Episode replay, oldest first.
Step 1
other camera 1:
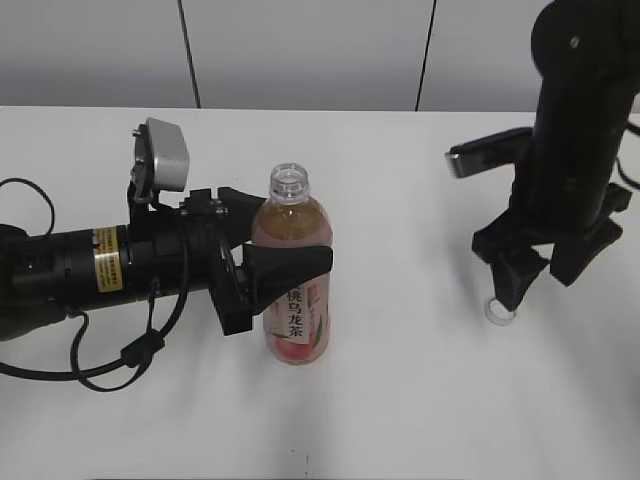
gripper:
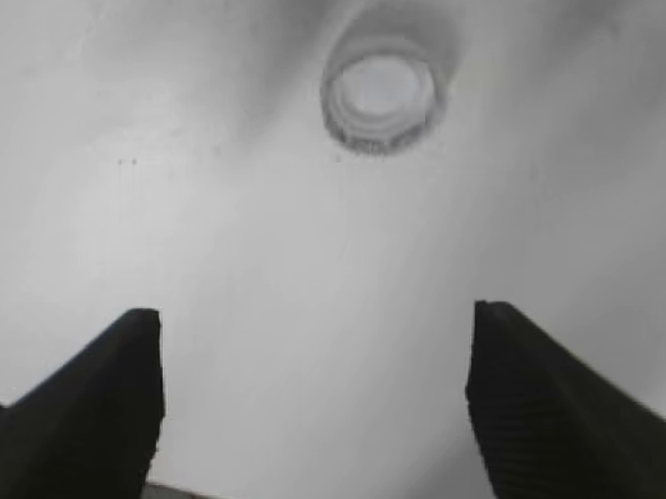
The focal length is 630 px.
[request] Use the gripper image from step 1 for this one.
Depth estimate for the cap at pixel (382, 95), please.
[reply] 16.2 cm
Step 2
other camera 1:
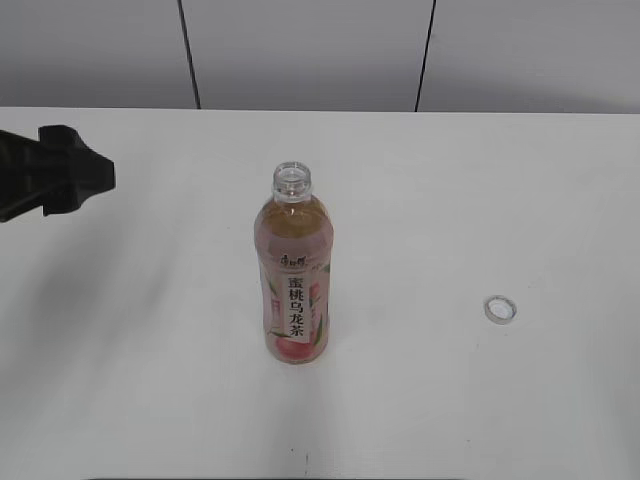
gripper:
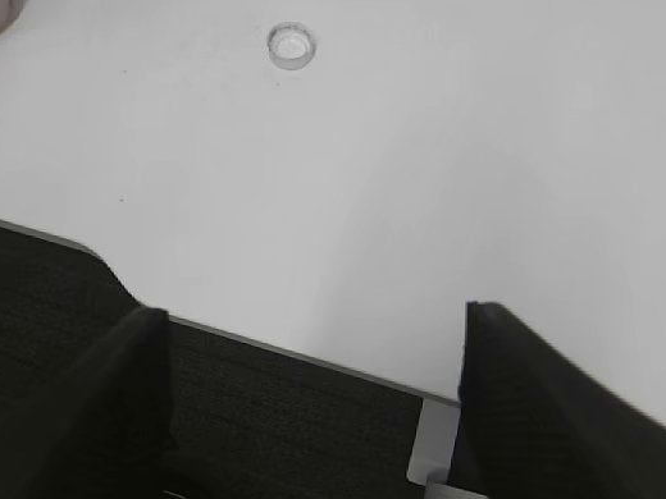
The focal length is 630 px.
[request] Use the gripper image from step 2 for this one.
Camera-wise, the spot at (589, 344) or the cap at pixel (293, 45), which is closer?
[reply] the spot at (589, 344)
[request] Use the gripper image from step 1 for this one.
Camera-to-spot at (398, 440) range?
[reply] 25.0 cm
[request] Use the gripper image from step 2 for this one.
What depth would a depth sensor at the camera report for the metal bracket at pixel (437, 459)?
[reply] 95.0 cm
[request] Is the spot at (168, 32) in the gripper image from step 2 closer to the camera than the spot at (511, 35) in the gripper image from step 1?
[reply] no
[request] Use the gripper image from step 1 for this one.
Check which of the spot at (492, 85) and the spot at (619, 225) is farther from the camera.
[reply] the spot at (619, 225)
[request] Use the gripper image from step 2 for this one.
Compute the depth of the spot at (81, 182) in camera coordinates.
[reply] 36.9 cm
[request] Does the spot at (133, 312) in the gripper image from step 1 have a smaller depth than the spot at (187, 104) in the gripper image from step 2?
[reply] yes
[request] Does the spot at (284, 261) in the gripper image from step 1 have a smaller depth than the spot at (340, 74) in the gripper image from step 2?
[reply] yes
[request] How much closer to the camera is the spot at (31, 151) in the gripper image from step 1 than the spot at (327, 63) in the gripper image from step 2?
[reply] 22.7 cm
